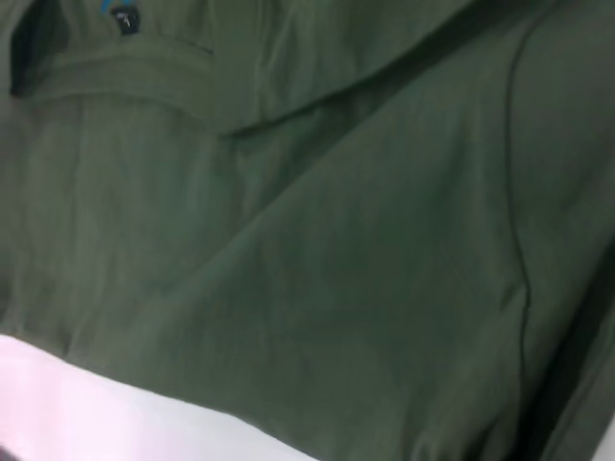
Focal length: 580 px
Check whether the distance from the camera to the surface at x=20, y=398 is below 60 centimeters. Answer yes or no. yes
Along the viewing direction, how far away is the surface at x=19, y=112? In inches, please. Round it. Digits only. 15
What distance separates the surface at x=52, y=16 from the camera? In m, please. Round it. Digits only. 0.36
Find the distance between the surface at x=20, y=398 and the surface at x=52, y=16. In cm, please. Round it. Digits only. 24
